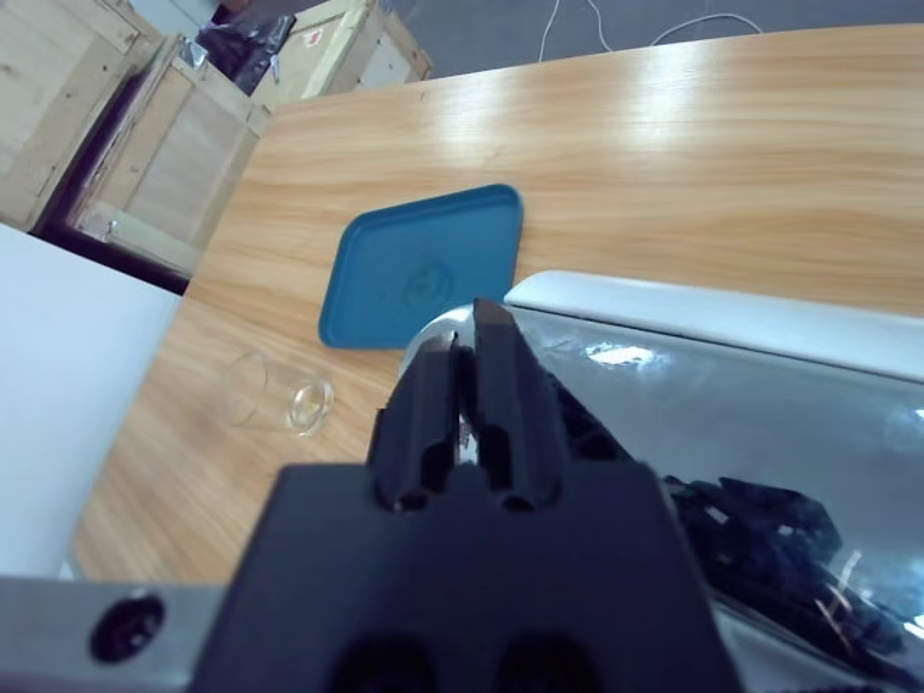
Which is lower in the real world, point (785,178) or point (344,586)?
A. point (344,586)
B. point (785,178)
B. point (785,178)

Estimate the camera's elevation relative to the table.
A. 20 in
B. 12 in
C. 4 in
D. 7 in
B. 12 in

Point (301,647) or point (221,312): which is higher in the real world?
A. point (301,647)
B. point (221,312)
A. point (301,647)

